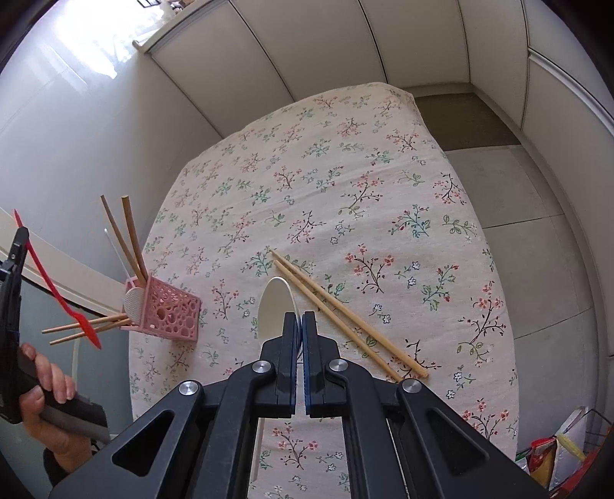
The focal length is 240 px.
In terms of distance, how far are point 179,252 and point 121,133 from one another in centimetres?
51.0

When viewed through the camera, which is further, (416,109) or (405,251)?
(416,109)

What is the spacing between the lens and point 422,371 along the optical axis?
179mm

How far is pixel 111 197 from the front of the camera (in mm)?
483

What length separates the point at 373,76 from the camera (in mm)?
690

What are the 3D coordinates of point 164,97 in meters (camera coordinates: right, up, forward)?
(-0.538, 0.639, 0.650)

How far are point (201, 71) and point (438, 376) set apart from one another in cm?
113.3

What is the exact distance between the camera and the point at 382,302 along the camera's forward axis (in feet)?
0.748

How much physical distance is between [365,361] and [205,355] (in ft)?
0.704

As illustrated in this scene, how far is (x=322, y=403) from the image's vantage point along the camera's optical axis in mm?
66

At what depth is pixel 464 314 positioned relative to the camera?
0.608 ft

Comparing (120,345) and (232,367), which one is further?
(120,345)

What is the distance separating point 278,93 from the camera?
31.27 inches

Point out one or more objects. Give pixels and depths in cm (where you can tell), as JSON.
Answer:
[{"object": "wall", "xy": [58, 134]}, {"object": "white spoon", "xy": [274, 307]}, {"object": "floral tablecloth", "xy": [345, 173], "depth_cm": 32.2}, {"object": "pink utensil holder", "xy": [169, 313], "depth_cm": 27.3}]

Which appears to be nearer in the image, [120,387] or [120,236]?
[120,236]

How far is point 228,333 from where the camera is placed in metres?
0.290

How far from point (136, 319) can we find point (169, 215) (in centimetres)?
33.8

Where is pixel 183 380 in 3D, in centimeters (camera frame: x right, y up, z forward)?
(-17.5, -18.1, 28.8)
